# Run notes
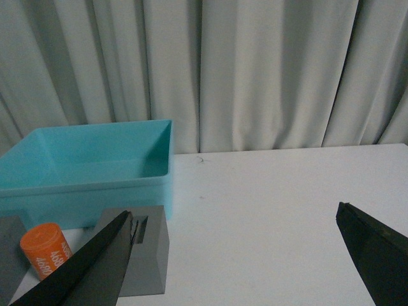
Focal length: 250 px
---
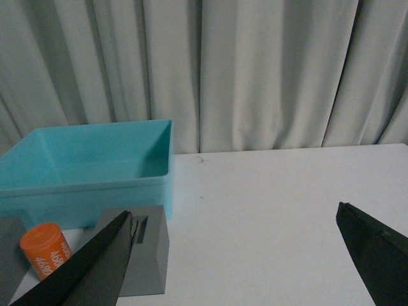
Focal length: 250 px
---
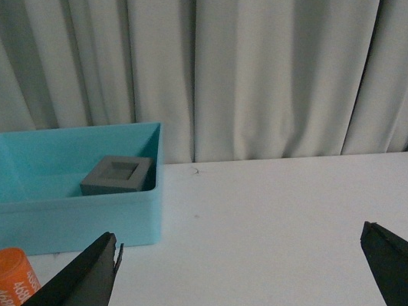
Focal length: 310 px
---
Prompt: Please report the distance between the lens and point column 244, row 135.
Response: About 25.3 inches.

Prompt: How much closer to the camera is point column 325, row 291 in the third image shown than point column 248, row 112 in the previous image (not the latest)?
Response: 9.4 inches.

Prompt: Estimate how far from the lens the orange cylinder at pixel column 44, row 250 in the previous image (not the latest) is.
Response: About 12.4 inches.

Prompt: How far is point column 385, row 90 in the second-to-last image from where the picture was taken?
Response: About 23.2 inches.

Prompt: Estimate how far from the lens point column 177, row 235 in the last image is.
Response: About 18.4 inches.

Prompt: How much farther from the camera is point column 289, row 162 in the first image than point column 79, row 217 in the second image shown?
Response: 7.2 inches.

